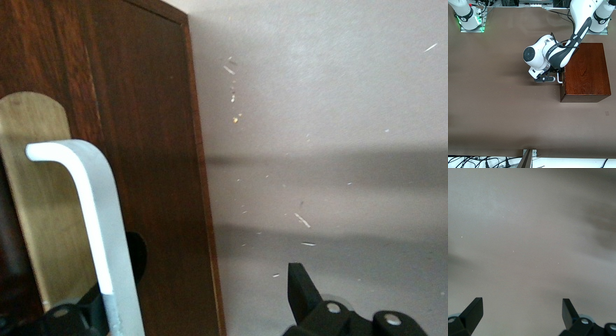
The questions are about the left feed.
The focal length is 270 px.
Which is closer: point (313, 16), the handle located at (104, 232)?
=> When point (313, 16) and the handle located at (104, 232) are compared by distance to the camera, the closer is the handle located at (104, 232).
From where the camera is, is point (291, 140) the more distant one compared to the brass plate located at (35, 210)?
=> yes
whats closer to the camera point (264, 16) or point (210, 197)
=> Checking point (264, 16) against point (210, 197), the one with less depth is point (264, 16).
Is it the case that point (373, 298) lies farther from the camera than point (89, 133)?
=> yes
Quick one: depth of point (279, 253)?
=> The range from the camera to point (279, 253) is 25.2 cm.
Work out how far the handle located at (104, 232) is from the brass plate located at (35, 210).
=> The real-world distance between the handle located at (104, 232) and the brass plate located at (35, 210) is approximately 3.6 cm.
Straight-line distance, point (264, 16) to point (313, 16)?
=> The distance from point (264, 16) to point (313, 16) is 3.7 cm.
